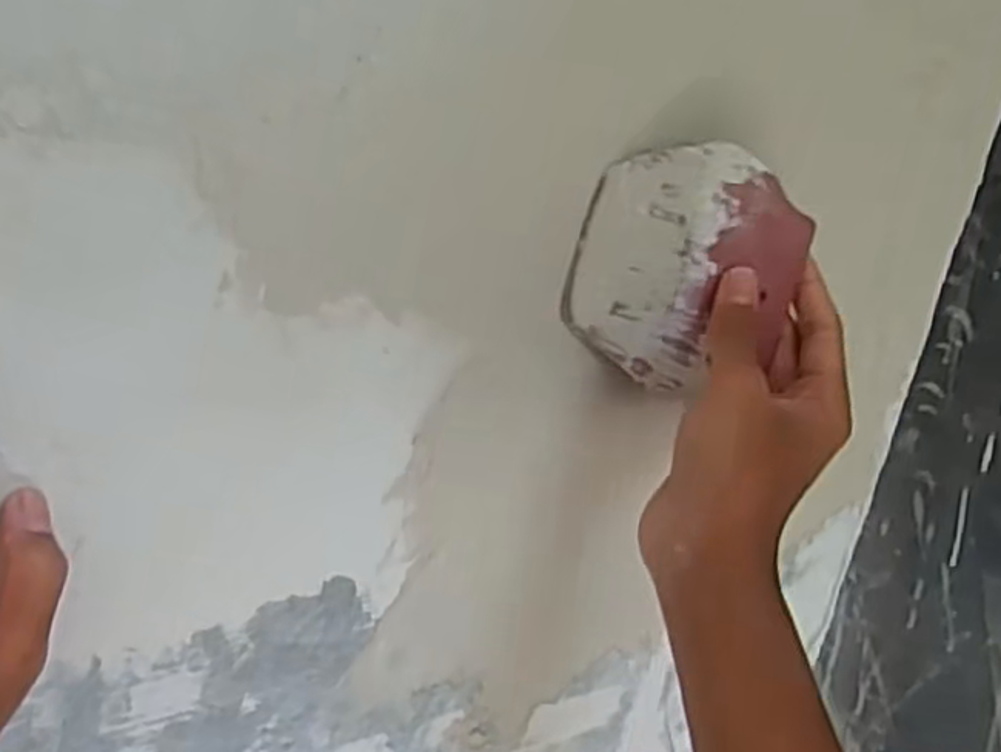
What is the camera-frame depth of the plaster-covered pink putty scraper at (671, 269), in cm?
41.7
